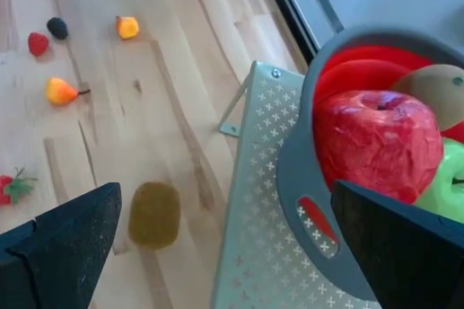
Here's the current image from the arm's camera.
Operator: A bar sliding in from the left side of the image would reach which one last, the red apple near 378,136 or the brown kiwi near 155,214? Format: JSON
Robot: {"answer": "the red apple"}
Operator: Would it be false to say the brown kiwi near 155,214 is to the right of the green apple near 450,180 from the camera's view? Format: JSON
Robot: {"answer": "yes"}
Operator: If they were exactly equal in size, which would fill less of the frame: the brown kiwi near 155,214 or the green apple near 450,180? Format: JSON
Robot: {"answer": "the brown kiwi"}
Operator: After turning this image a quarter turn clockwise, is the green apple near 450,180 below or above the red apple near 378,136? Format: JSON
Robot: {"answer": "below"}
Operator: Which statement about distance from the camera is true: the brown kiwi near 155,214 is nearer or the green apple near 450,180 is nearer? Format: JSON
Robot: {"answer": "the green apple is nearer"}
